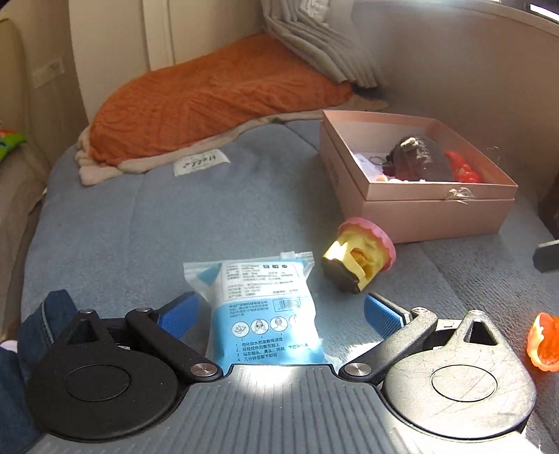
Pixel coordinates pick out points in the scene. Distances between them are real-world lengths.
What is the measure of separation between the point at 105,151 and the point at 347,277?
0.47m

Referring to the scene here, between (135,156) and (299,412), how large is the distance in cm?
47.8

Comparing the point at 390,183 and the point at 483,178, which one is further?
the point at 483,178

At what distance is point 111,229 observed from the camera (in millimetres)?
268

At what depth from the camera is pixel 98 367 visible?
49mm

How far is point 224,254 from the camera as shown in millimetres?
235

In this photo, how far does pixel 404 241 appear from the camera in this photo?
0.750 ft

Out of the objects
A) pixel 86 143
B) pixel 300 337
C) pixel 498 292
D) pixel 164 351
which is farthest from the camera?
pixel 86 143

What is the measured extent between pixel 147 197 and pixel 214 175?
0.321 ft

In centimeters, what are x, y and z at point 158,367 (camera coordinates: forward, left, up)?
(5.8, 3.3, -3.7)

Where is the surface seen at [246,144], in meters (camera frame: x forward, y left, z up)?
(0.421, 0.056, 0.144)

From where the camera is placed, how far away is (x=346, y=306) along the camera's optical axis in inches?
7.48

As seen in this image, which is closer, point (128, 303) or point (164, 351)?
point (164, 351)

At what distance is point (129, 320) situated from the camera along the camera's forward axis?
8.3cm

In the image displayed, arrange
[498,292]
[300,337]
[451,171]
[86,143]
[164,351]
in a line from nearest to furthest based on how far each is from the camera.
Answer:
1. [164,351]
2. [300,337]
3. [498,292]
4. [451,171]
5. [86,143]

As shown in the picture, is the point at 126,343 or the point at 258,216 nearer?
the point at 126,343

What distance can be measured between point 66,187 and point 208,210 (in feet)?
1.06

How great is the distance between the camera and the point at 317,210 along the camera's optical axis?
0.918 ft

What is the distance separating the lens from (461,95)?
0.41 m

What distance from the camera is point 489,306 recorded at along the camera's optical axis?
0.17 meters

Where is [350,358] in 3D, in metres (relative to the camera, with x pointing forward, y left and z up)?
(0.157, -0.048, -0.086)

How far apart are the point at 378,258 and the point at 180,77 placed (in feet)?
2.03

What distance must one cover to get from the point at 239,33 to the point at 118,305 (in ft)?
2.56
